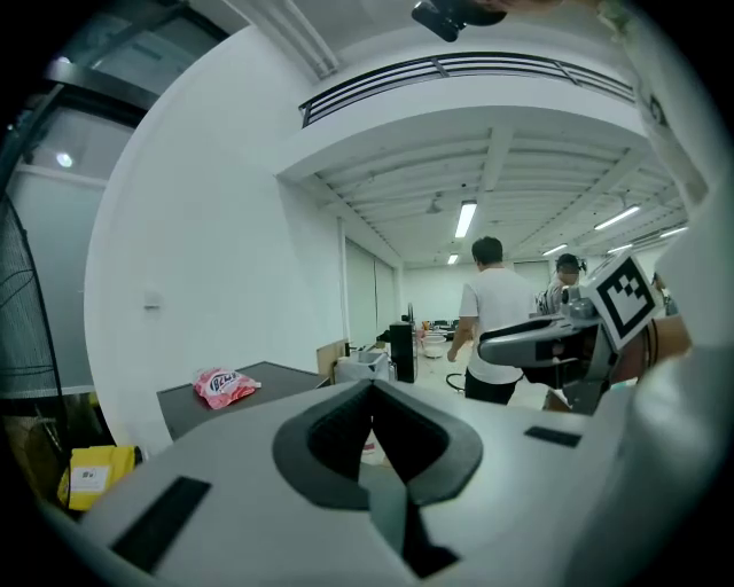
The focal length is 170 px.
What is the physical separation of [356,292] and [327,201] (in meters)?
1.579

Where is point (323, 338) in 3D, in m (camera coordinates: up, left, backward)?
(-0.493, 0.462, -1.855)

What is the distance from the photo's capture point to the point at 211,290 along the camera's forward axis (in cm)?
85.3

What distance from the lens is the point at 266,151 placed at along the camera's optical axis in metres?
1.182

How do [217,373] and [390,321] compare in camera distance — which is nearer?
[217,373]

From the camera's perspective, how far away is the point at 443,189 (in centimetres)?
198.0

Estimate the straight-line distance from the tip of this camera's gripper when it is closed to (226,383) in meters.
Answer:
0.717

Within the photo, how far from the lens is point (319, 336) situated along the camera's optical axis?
70.12 inches

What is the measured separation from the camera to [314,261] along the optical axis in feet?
5.968

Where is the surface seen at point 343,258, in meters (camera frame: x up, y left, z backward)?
(0.496, 0.306, -2.343)

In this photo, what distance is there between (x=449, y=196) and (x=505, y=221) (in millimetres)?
1587

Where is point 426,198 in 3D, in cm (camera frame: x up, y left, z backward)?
(137.3, -86.5, -222.2)

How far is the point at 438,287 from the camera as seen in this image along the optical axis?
16.864 feet

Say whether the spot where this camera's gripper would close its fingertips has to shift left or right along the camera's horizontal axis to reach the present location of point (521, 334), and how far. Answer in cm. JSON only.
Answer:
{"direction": "right", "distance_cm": 14.8}

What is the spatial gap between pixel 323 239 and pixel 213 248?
127.8 centimetres

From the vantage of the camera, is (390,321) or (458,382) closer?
(458,382)

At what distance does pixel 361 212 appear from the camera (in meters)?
2.657

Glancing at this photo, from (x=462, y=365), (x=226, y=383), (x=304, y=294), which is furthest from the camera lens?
(x=462, y=365)

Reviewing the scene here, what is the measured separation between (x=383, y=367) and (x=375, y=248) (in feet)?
8.308

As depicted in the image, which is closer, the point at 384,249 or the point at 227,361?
the point at 227,361

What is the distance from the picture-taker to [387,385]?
0.314 ft

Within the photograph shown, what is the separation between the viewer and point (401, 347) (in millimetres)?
2754

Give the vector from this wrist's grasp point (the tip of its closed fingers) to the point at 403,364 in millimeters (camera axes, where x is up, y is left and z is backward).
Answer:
(-1104, -612, -2609)

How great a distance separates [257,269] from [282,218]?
0.568 metres

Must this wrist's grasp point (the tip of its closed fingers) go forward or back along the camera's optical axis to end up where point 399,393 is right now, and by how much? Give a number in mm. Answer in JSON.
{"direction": "back", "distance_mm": 24}

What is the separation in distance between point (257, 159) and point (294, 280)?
44.59 inches

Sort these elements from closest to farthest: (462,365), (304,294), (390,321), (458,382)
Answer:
(304,294) < (458,382) < (462,365) < (390,321)
